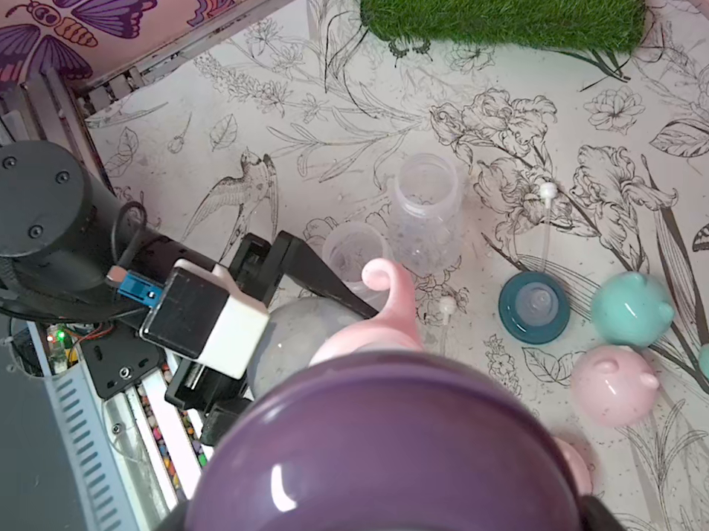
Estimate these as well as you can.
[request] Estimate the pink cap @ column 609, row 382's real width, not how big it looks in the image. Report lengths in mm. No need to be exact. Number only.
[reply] 70
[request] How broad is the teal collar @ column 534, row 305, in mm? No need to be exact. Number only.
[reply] 64
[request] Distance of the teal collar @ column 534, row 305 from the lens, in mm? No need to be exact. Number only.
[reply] 478
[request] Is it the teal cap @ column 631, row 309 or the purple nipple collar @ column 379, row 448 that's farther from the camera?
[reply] teal cap
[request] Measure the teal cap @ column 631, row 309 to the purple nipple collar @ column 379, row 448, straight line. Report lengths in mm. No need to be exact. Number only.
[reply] 448
